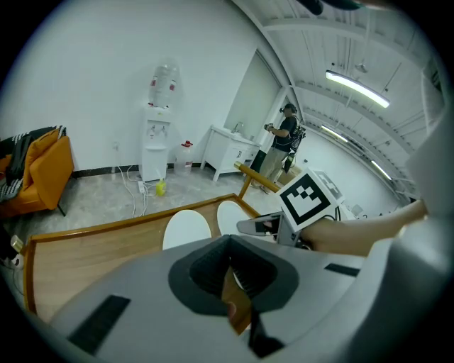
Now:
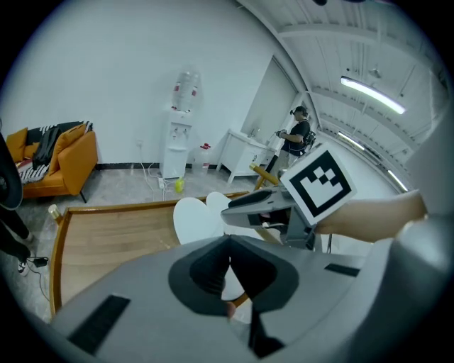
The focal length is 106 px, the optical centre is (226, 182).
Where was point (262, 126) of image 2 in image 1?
[246, 121]
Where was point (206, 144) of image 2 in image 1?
[187, 142]
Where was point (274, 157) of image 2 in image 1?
[260, 152]
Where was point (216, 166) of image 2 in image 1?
[199, 164]
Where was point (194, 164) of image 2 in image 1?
[176, 164]
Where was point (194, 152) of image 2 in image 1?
[174, 150]
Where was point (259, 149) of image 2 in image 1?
[243, 144]
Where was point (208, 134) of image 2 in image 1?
[189, 131]
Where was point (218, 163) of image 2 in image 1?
[201, 161]
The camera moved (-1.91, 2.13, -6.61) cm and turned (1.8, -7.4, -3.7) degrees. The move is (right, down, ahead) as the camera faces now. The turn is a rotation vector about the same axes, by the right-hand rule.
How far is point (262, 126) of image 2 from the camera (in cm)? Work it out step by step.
Same point in image 1: (246, 121)
Lens distortion: too large to triangulate
Depth by eye ~ 223.4 cm
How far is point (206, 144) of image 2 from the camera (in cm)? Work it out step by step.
Same point in image 1: (187, 142)
Lens distortion: small
Without the rotation = (187, 142) rotated by (-1.8, 7.4, 3.7) degrees = (205, 145)
Shift in x = 205 - 206 = -1 px, too small to triangulate
Depth by eye ~ 153.9 cm
